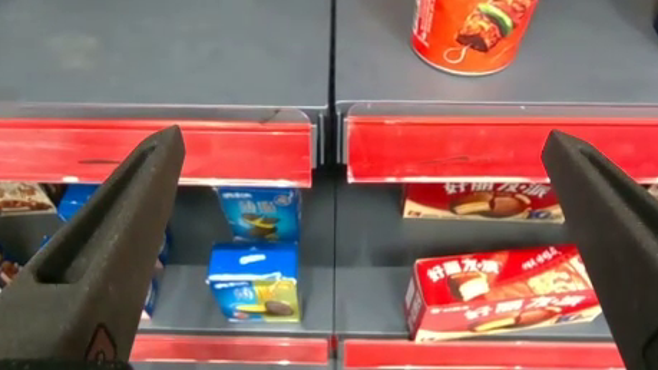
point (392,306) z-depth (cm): 60.5
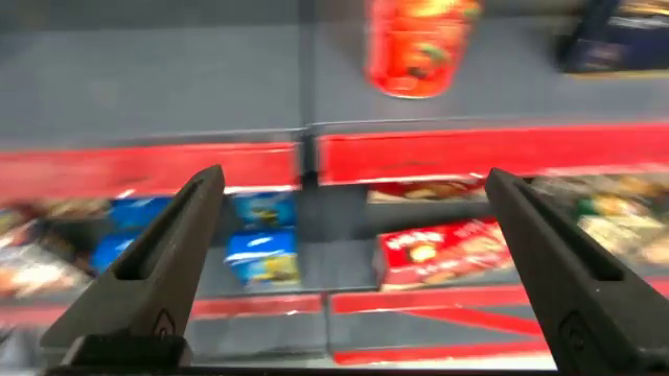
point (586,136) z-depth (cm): 25.3
